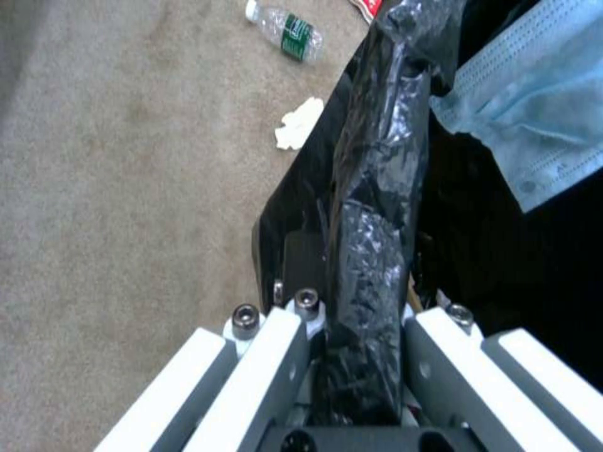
Estimate how far from the lens the surface at (26, 176) is.
=> Its depth is about 47.2 cm.
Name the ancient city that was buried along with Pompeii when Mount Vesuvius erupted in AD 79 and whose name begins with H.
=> Herculaneum
Looking at this photo, what's the depth of the bottle located at (285, 31)?
=> Roughly 64.5 cm.
If I'm looking through this camera, how far away is the surface at (168, 299)?
=> It's roughly 47.4 cm from the lens.
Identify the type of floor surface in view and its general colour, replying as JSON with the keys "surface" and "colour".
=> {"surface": "carpet", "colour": "beige"}
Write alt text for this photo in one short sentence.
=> A gripper reaches around a black plastic bag, with litter scattered nearby.
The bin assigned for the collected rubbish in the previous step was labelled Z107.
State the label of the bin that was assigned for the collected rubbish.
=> Z107
How far does the camera sit from the tissue located at (298, 121)?
=> Looks like 62.5 cm.
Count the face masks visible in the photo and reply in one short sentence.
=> There is one face mask in view.
